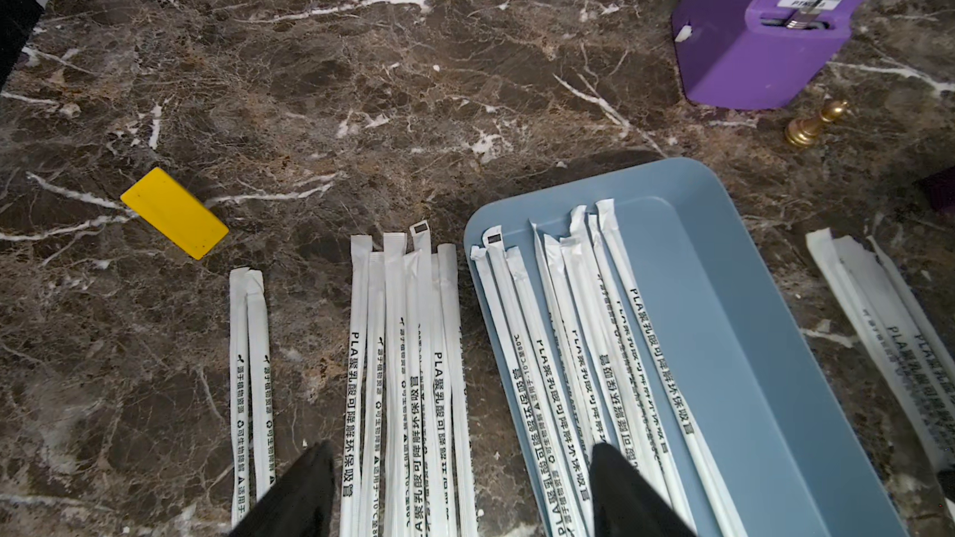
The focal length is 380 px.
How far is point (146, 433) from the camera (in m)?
0.234
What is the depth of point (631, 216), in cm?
29.3
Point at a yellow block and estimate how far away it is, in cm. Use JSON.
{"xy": [173, 211], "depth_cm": 25.6}
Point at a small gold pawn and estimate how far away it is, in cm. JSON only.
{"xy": [810, 124], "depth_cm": 31.2}
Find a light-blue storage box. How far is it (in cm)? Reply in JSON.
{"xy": [740, 356], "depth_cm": 26.1}
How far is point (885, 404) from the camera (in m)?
0.257
